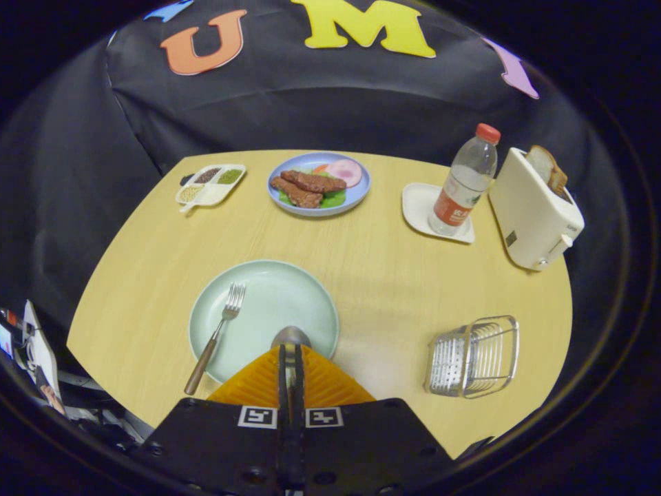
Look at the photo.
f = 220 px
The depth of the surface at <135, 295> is 28.2 centimeters.
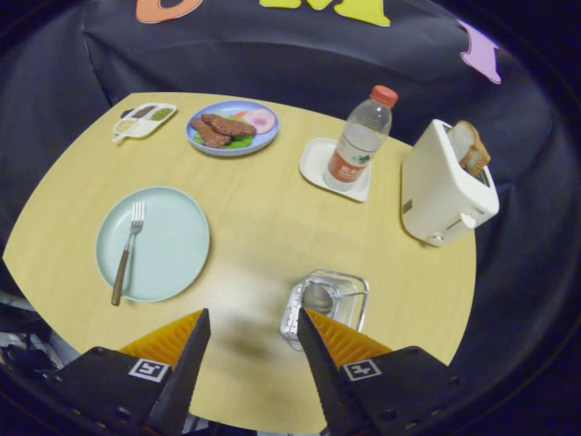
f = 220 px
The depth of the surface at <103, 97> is 53.9 centimeters.
